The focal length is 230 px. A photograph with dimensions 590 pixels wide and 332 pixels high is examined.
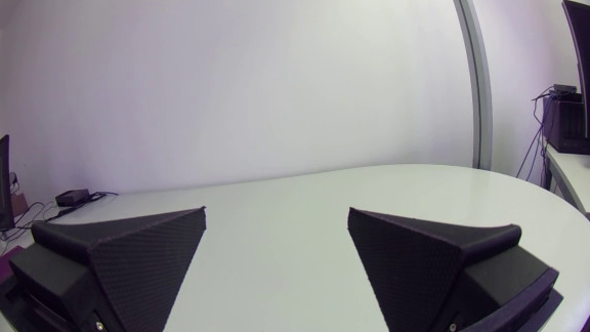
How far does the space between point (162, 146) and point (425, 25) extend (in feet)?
3.651

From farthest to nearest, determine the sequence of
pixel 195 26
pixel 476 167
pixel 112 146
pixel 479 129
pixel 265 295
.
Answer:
pixel 112 146 > pixel 195 26 > pixel 476 167 > pixel 479 129 > pixel 265 295

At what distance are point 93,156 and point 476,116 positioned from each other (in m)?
1.553

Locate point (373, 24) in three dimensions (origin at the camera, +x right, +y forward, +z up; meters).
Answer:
(0.279, 0.665, 0.483)

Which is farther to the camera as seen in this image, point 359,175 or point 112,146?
point 112,146

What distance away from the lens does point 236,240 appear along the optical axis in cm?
44.5

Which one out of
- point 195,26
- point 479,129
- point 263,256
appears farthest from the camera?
point 195,26

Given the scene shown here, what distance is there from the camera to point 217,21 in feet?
2.199

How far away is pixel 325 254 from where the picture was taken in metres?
0.367

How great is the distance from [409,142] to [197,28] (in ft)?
2.864

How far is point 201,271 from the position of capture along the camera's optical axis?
1.152ft

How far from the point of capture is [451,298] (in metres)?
0.045

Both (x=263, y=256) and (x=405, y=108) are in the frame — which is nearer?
(x=263, y=256)

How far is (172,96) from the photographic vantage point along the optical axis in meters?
0.747

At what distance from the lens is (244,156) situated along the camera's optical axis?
80.3 centimetres

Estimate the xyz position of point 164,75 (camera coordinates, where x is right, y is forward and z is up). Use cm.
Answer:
(-48.4, 72.4, 33.5)

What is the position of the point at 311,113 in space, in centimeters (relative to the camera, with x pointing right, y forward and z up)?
(5.7, 75.8, 17.4)

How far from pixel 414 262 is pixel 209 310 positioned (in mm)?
302

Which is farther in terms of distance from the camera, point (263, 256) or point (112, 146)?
point (112, 146)

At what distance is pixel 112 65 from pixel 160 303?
1086mm

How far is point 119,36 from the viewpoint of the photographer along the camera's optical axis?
668mm

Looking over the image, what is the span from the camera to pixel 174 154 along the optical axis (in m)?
0.807
